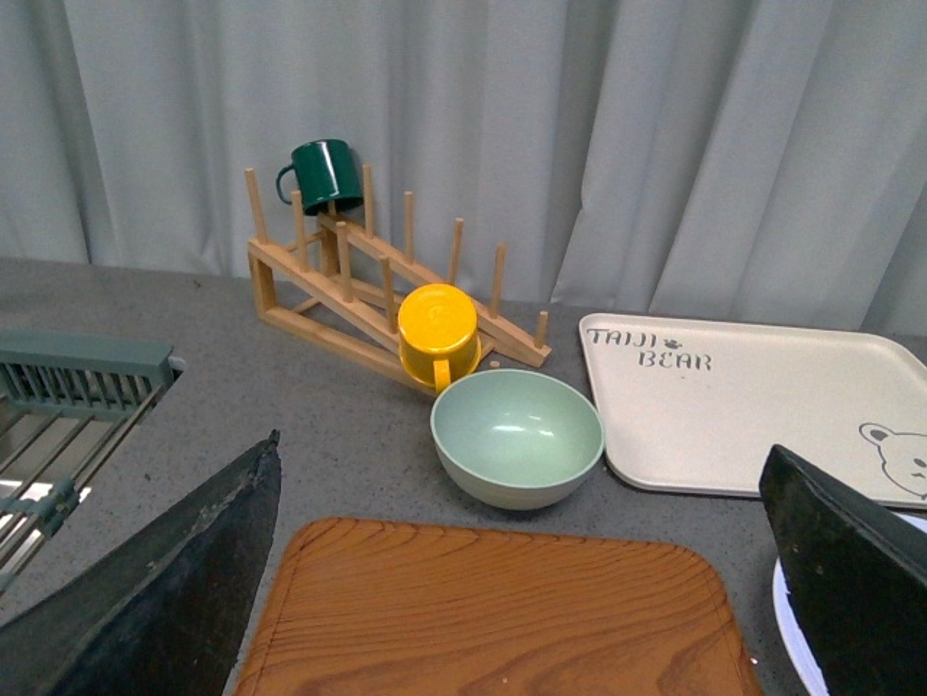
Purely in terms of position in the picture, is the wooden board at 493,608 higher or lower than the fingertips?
lower
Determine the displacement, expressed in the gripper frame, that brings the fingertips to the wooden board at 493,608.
right: 0.4 inches, down: 10.3 inches, forward: 6.5 inches
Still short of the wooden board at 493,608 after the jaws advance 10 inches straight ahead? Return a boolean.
false
